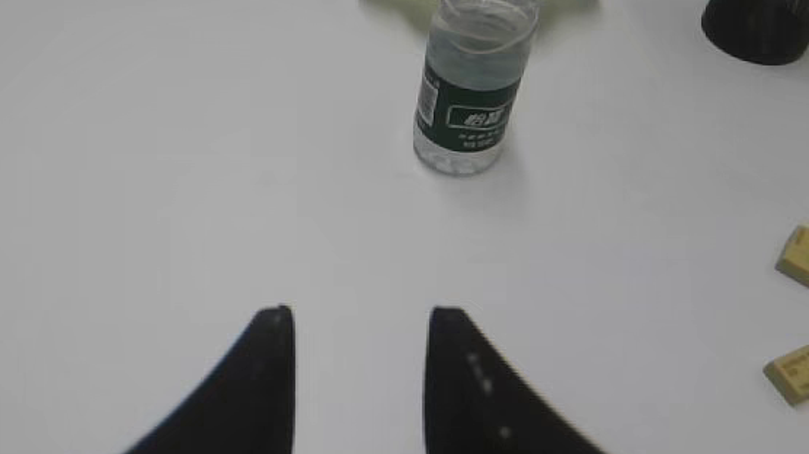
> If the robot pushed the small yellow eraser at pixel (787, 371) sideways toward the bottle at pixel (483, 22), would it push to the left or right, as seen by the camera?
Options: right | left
left
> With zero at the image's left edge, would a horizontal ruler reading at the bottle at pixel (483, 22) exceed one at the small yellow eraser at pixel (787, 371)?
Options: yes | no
no
